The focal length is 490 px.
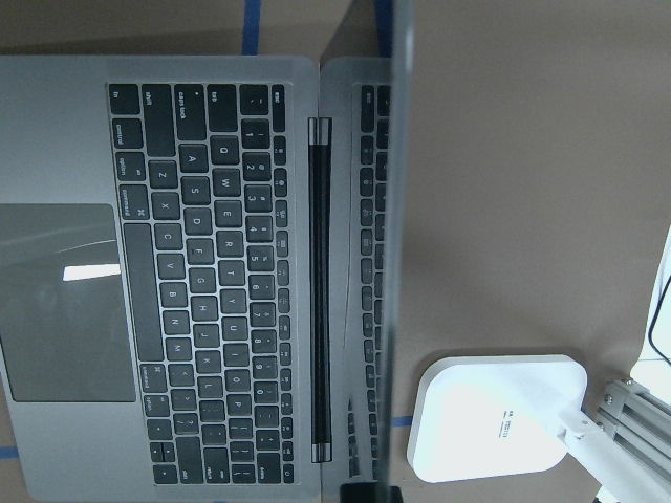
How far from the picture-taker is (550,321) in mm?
442

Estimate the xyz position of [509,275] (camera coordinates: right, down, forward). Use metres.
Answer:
(0.148, 0.018, 0.416)

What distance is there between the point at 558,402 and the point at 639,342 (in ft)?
0.355

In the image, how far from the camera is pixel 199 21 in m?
0.301

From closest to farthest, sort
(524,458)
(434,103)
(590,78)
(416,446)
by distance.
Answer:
(434,103) < (590,78) < (416,446) < (524,458)

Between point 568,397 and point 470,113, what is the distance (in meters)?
0.282

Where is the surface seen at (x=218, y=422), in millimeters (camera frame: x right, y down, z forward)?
(-86, 125, 358)

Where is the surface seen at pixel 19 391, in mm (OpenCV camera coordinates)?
(-217, 95, 332)

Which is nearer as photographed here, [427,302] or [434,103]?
[434,103]

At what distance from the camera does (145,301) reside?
325 mm

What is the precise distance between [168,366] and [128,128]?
0.530 feet

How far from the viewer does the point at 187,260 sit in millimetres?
319

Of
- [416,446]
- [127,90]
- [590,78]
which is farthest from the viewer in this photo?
[416,446]

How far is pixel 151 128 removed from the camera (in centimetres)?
29.8

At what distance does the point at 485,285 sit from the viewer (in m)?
0.412

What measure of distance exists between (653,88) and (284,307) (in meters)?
0.354

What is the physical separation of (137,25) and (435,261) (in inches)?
10.49

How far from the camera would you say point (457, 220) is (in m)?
0.389

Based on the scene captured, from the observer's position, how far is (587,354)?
0.464 metres

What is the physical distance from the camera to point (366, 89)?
29.8 centimetres

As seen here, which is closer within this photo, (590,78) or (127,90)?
(127,90)

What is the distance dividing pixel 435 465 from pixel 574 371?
15.5 cm

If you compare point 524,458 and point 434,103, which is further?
point 524,458
